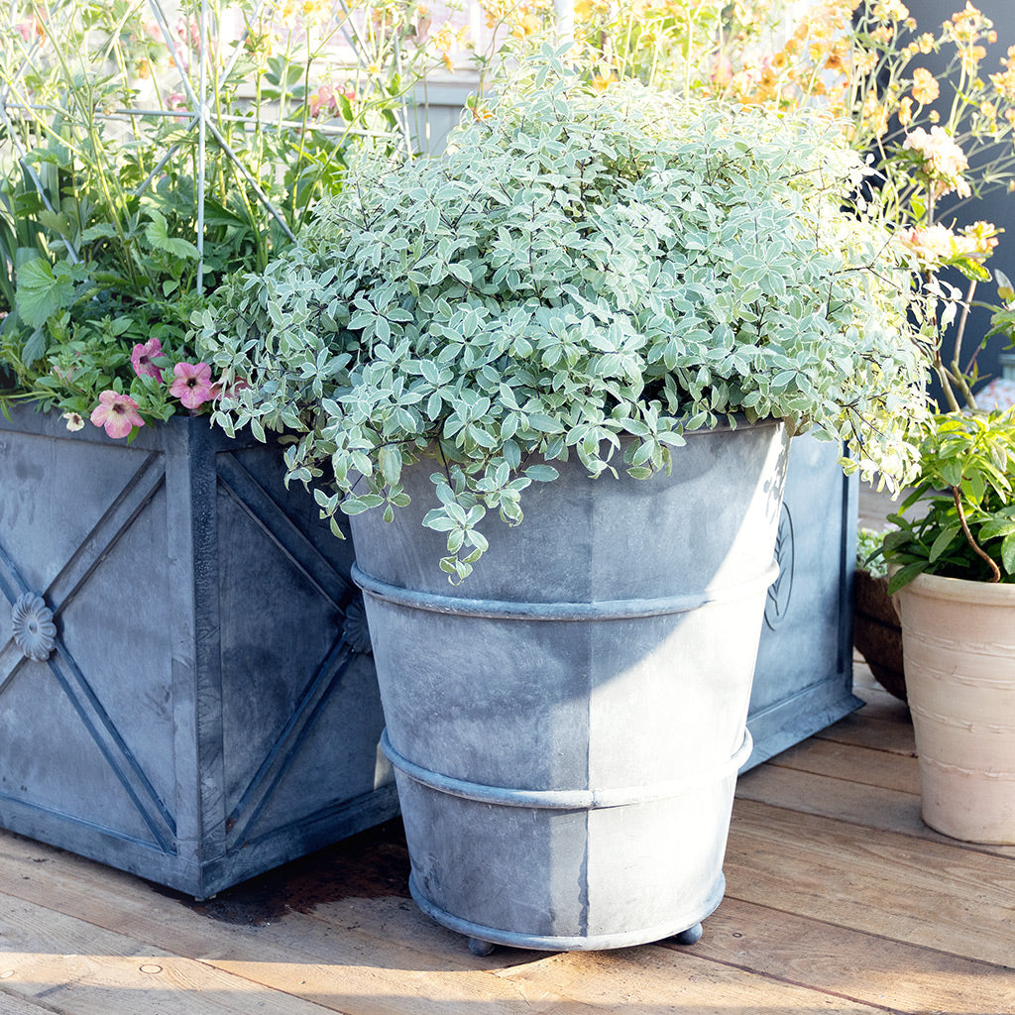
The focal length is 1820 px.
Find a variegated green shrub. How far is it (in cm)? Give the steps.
Position in the image: (573, 304)
Edge pixels: (212, 361), (897, 254)
Apparent size = sqrt((897 - 212)^2 + (361 - 254)^2) = 693 px
Real size: about 63.8 cm
Depth = focal length * real size / apparent size = 1820 * 63.8 / 693 = 167.6 cm
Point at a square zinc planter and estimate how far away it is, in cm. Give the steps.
Position in the image: (809, 605)
Edge pixels: (791, 745), (828, 444)
Apparent size = sqrt((828 - 791)^2 + (745 - 444)^2) = 303 px
Real size: about 39.1 cm
Depth = focal length * real size / apparent size = 1820 * 39.1 / 303 = 234.9 cm
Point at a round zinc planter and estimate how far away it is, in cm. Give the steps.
Position in the image: (576, 695)
Edge pixels: (503, 943), (689, 435)
Apparent size = sqrt((689 - 503)^2 + (943 - 435)^2) = 541 px
Real size: about 51.3 cm
Depth = focal length * real size / apparent size = 1820 * 51.3 / 541 = 172.6 cm
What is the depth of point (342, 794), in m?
2.048
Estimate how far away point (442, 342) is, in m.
1.674
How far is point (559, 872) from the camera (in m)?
1.747
